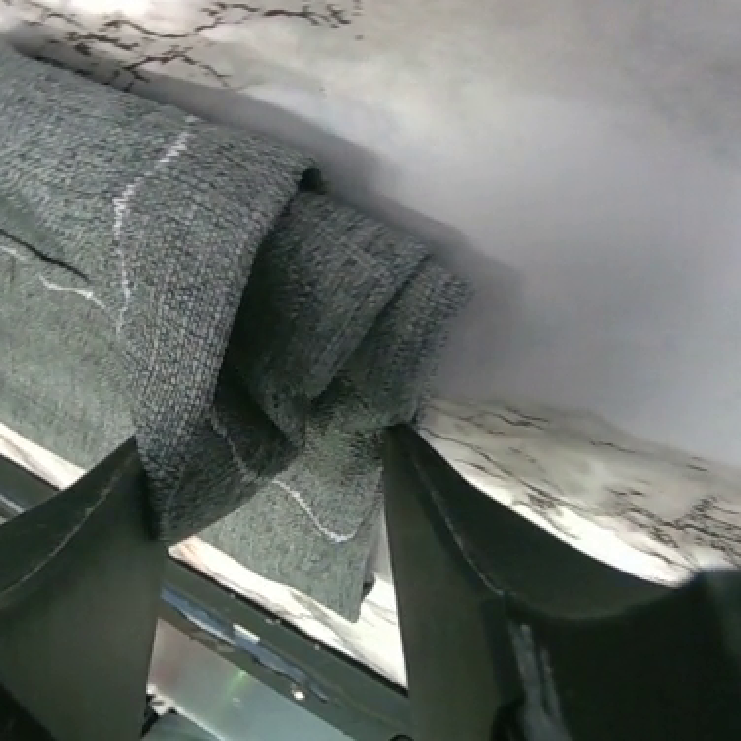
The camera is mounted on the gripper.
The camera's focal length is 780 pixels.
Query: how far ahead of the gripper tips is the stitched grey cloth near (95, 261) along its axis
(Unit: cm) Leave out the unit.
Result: 1.2
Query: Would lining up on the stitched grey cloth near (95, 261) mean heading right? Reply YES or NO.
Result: NO.
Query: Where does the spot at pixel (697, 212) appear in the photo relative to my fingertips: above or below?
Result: Above.
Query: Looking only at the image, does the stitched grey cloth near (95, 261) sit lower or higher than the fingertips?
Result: Higher.
